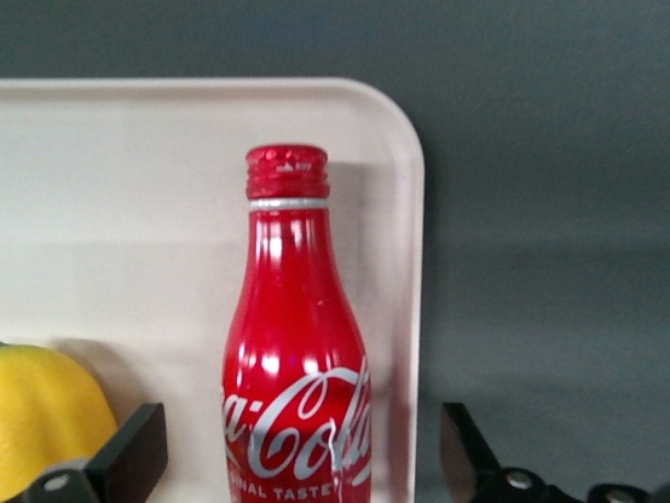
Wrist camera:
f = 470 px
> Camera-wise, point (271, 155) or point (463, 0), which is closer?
Point (271, 155).
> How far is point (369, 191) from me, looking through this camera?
18.7 cm.
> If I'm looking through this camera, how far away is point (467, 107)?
18.7 cm.
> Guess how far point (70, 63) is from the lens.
18.8 cm.
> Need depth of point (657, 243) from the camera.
18.9 cm.
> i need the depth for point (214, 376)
19.5 cm.
